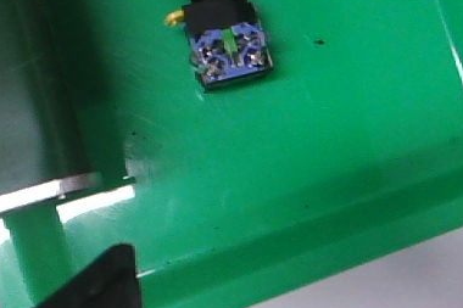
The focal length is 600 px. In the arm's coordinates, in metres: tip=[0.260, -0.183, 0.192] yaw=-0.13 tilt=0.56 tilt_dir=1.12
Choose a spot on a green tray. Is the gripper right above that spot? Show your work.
Green tray: at (396, 127)
Going straight down, the gripper lands at: (253, 254)
Gap right in the picture ≈ 0.077 m
Gap up in the picture ≈ 0.062 m
Picture right, in the arm's axes = (cos(yaw), sin(yaw)) = (cos(-0.13), sin(-0.13)) = (0.992, -0.130)
Picture up, in the arm's axes = (-sin(yaw), cos(yaw)) = (0.130, 0.992)
Move = gap right · picture right + gap up · picture up = 0.077 · (0.992, -0.130) + 0.062 · (0.130, 0.992) = (0.084, 0.051) m
Target = tip + move = (0.260, -0.183) + (0.084, 0.051) = (0.344, -0.132) m
Length of the move = √(0.084² + 0.051²) = 0.098 m
Lined up (within 0.02 m)? 0.098 ≥ 0.02, so no
